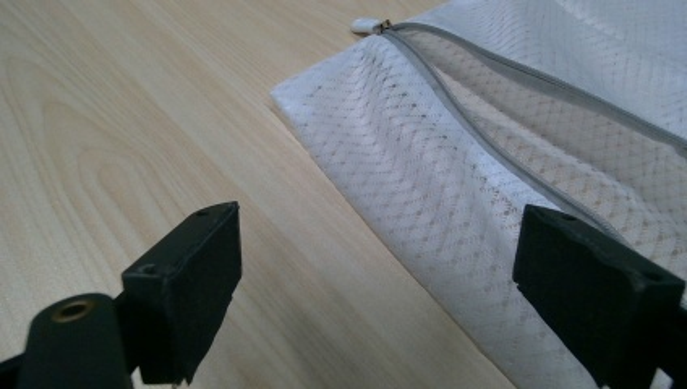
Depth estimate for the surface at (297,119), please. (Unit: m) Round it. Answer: It's roughly 0.16 m from the lens.
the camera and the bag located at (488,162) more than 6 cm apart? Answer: yes
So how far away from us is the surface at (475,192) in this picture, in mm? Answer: The camera is 139 mm from the surface at (475,192).
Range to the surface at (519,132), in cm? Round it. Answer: I'd estimate 16 cm.
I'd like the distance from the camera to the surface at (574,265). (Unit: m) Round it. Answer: Estimated at 0.07 m.
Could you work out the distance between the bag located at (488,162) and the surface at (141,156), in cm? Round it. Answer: ~15 cm
